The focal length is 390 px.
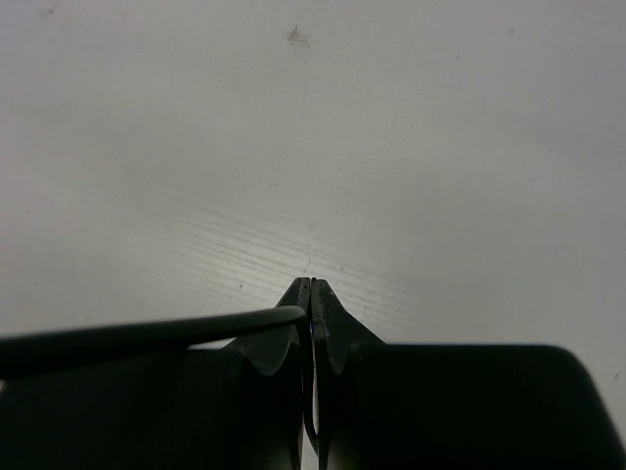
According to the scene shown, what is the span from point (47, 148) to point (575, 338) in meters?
0.341

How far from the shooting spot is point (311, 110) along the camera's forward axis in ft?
0.811

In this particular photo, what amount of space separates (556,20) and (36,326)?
37.7 cm

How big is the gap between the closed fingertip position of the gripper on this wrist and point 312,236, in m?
0.079

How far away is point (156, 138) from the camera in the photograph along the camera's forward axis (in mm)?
252

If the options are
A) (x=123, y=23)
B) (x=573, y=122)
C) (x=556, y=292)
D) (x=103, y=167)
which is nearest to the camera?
(x=556, y=292)

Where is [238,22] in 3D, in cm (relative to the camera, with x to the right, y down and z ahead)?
(-5.1, -15.0, 27.1)

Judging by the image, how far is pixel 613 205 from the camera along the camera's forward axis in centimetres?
21.5

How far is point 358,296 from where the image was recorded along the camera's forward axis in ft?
0.703

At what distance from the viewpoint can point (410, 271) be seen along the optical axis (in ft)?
0.706

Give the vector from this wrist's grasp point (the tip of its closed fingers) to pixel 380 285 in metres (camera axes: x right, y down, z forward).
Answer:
(0.040, 0.008, 0.066)

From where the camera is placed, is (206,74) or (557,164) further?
(206,74)

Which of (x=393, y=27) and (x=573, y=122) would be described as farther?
(x=393, y=27)

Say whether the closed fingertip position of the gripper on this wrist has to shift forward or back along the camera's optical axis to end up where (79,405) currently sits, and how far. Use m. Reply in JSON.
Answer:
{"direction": "back", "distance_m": 0.118}

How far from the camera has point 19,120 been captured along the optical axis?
0.266m

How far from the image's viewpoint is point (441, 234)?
0.219m

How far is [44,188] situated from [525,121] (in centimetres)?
30.8

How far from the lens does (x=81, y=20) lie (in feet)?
0.934

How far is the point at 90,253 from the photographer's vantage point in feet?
0.772

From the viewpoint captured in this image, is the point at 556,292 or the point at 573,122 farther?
the point at 573,122

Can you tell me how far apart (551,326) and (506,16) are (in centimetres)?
20.0

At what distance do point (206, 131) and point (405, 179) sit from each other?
0.130 metres

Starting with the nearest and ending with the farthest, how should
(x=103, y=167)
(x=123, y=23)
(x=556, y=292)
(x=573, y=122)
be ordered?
(x=556, y=292) < (x=573, y=122) < (x=103, y=167) < (x=123, y=23)

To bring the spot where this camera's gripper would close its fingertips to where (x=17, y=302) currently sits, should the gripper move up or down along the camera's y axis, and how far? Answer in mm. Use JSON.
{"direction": "down", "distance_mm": 21}

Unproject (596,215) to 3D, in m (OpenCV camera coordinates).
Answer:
(0.161, -0.010, 0.214)

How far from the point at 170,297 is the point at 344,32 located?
0.206 m

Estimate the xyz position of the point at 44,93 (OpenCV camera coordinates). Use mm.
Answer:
(-188, -99, 270)
